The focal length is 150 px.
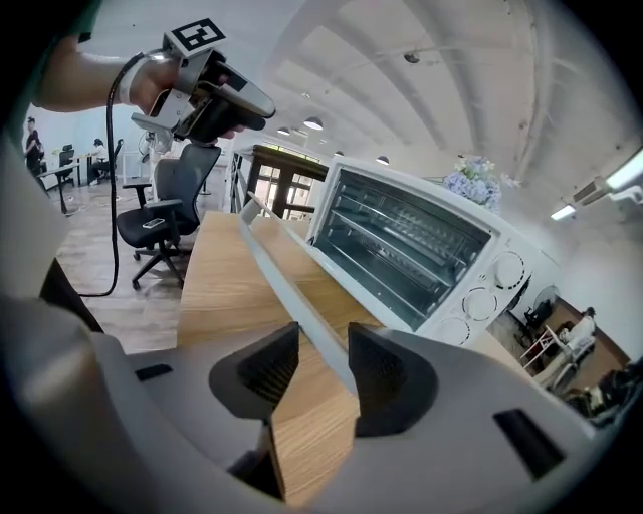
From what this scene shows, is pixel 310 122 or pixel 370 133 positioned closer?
pixel 310 122

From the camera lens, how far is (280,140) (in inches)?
234.43

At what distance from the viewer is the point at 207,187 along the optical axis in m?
2.772

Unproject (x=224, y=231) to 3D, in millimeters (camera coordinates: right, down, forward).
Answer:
(-283, -59, 378)

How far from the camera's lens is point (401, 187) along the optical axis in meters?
0.231

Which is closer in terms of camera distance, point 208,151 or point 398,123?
point 208,151

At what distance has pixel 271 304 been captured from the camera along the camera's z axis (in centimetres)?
24.4

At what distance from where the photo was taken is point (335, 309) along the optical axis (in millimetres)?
285

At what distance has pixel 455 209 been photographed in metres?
0.177

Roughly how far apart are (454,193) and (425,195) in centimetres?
4.5

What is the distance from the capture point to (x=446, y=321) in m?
0.201

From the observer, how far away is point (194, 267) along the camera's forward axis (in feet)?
0.781

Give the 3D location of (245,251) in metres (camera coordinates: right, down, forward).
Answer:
(-0.191, -0.002, 0.339)

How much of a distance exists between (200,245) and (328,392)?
0.379 m

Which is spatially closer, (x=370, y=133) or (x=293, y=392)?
(x=293, y=392)

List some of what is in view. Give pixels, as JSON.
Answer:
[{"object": "bar", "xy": [292, 292]}]

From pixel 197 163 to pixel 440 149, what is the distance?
6954 millimetres

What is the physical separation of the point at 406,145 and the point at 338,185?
7280 mm
